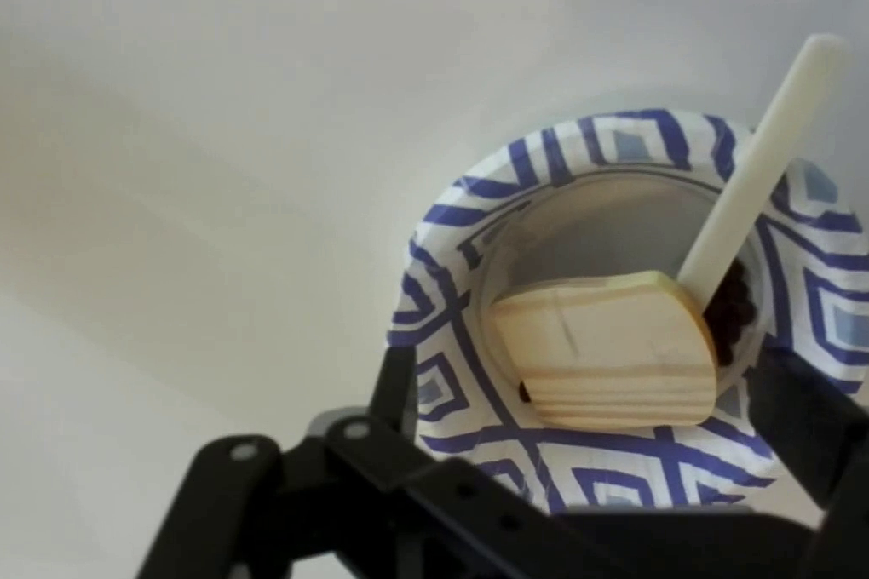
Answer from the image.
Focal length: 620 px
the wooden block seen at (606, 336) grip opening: 6.8 centimetres
